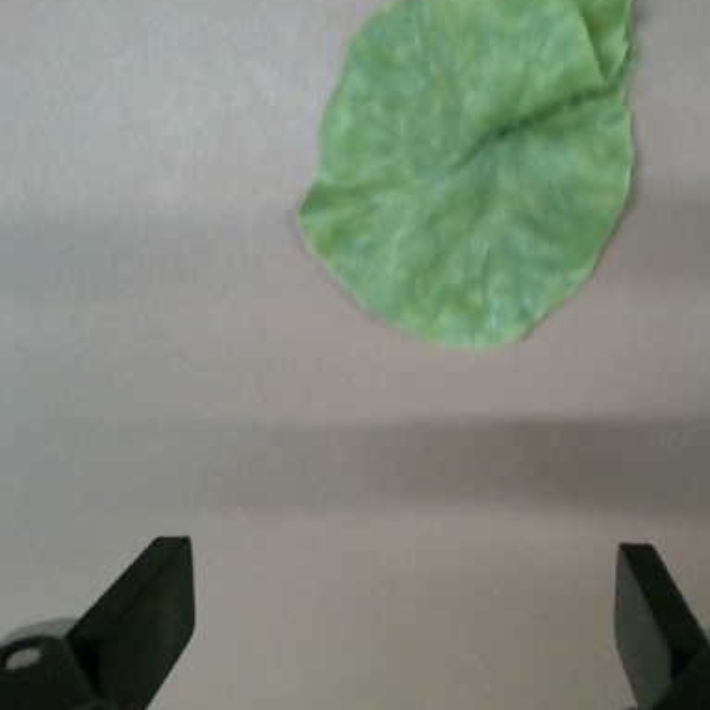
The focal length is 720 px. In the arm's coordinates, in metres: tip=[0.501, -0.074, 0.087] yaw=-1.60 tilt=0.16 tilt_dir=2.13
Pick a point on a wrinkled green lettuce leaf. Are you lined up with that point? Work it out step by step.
Wrinkled green lettuce leaf: pixel (464, 204)
Going straight down, the gripper lands at: (456, 434)
Offset right in the image: about 0.005 m
Offset up in the image: about 0.081 m
Image right, in the arm's axes = (cos(yaw), sin(yaw)) = (cos(-1.60), sin(-1.60)) = (-0.029, -1.000)
Image up, in the arm's axes = (-sin(yaw), cos(yaw)) = (1.000, -0.029)
Move = offset right * image right + offset up * image up = 0.005 * (-0.029, -1.000) + 0.081 * (1.000, -0.029) = (0.081, -0.007) m
New position = tip + move = (0.501, -0.074) + (0.081, -0.007) = (0.582, -0.081) m
Distance to move = sqrt(0.081^2 + (-0.007)^2) = 0.081 m
Lined up (within 0.02 m)? 0.081 >= 0.02, so no
